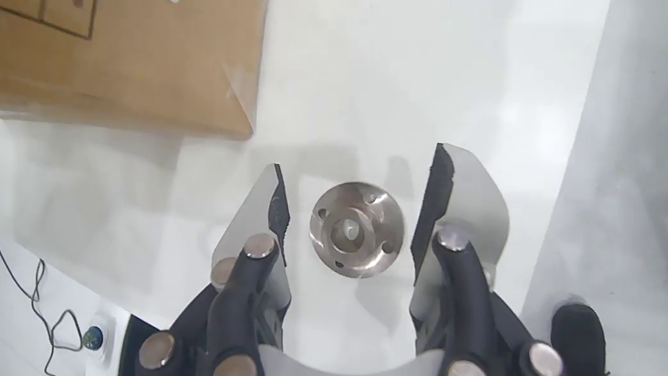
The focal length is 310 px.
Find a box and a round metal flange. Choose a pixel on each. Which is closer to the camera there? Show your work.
Box: pixel (63, 35), depth ≈ 8.7 cm
Round metal flange: pixel (356, 221), depth ≈ 17.7 cm
Comparison: 8.7 < 17.7
Closer to the camera: box
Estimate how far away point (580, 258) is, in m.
0.702
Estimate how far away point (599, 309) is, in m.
0.691
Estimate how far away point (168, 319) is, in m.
0.226
